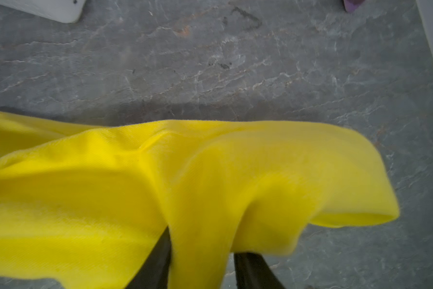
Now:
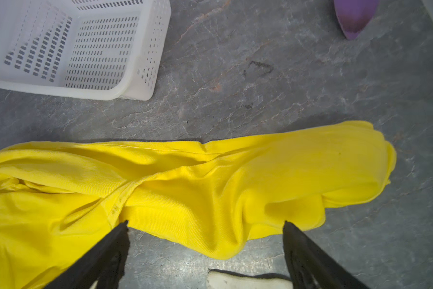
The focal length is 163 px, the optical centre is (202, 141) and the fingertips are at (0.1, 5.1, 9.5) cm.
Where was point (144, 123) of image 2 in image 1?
[58, 62]
